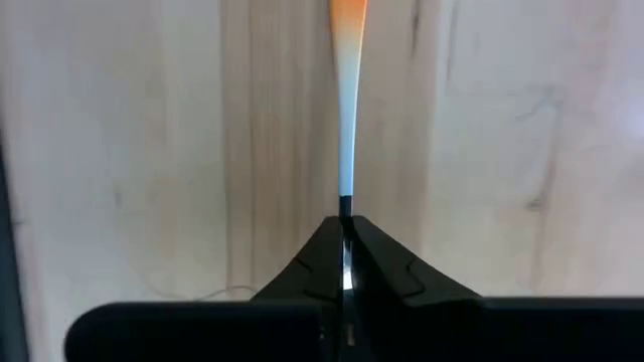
the spot at pixel (x=542, y=110) z distance from camera = 4.4 inches
the spot at pixel (x=307, y=275) z distance from camera = 2.7 inches
the spot at pixel (x=92, y=118) z distance from camera = 4.1 inches
the spot at pixel (x=581, y=85) z distance from camera = 4.3 inches
the spot at pixel (x=458, y=172) z distance from camera = 4.5 inches
